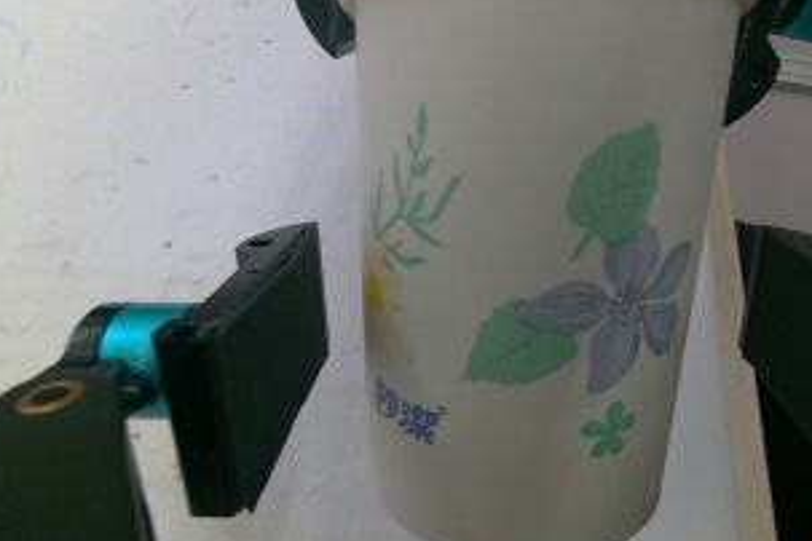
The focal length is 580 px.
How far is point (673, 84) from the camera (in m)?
0.072
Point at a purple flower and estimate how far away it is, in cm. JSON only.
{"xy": [633, 312], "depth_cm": 7.9}
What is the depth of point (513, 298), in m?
0.076
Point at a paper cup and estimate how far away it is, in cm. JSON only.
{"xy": [548, 36], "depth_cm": 6.7}
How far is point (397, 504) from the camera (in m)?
0.093
